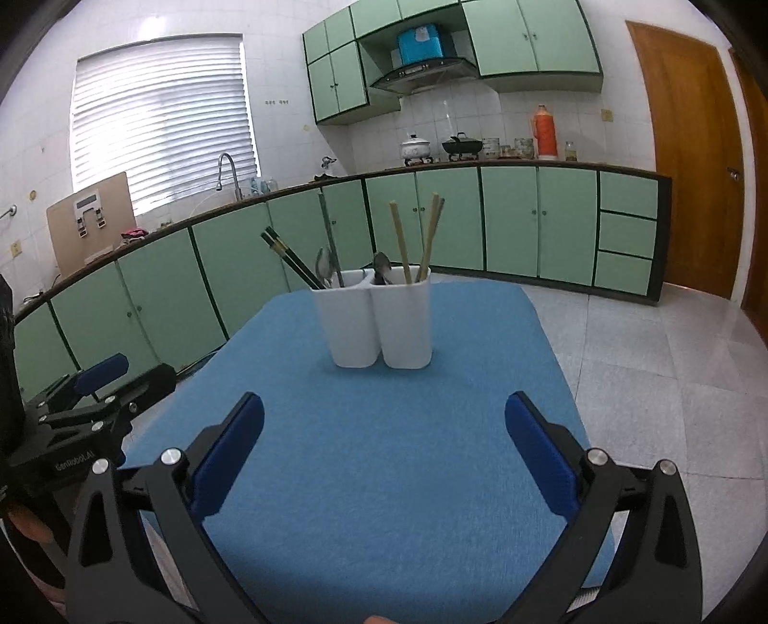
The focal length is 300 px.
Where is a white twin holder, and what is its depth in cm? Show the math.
Location: (366, 319)
Opposite edges: (319, 318), (430, 317)
Apparent span = √((430 - 319)² + (318 - 317)²) = 111 px
Real span ≈ 14.6 cm
Distance from the camera = focal length × real span / apparent span = 300 × 14.6 / 111 = 39.5 cm
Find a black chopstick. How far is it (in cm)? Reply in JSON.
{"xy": [276, 246], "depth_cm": 33.2}
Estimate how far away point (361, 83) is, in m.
1.789
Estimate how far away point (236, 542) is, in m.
0.187
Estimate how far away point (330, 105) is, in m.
2.044
